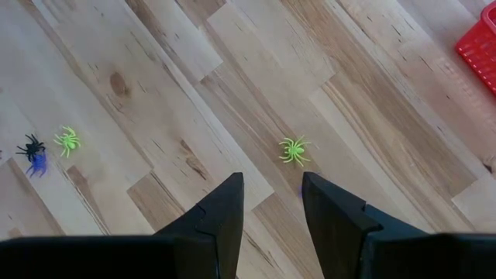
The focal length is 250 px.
The gripper should point straight at the red basket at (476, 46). How far must it move in each in-plane direction?
19.6 centimetres right; 5.6 centimetres up.
Please report the left/right offset of the green spider at (293, 147) from the gripper.
3.3 centimetres right.
Along the approach direction, how far must the gripper still advance to reach the small yellow-green plastic spider at (67, 140)?
Around 17.4 centimetres.
teleop check: sideways distance from claw to the small yellow-green plastic spider at (67, 140)?
22.4 centimetres left.
Would the gripper still be short of the red basket after advancing 30 centimetres in the direction it points? Reply YES or NO.
NO.
What is the fingertip distance to the small black spider at (35, 146)?
Around 32.4 centimetres.
The purple spider at (39, 163): nearer than 20 centimetres to the end effector's fingertips? Reply YES or NO.
NO.
